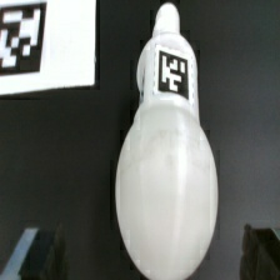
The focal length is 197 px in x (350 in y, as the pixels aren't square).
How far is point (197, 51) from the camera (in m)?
0.183
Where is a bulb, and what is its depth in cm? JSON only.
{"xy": [163, 175], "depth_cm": 9.4}
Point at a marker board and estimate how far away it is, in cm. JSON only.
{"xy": [44, 44], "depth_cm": 18.8}
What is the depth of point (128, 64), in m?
0.181
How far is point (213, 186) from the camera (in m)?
0.101
